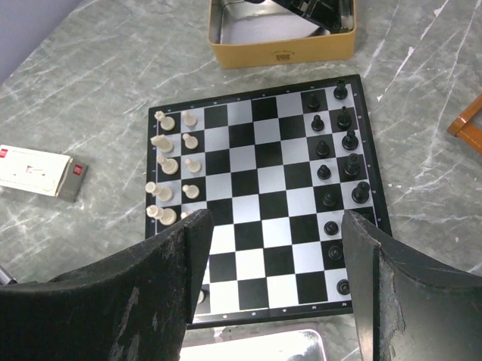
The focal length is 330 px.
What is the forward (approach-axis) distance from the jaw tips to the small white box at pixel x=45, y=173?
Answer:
18.6 cm
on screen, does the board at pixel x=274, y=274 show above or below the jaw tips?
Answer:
below
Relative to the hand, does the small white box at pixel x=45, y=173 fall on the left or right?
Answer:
left
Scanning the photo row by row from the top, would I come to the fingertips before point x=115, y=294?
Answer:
yes
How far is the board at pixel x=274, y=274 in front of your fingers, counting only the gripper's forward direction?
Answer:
6.9 cm
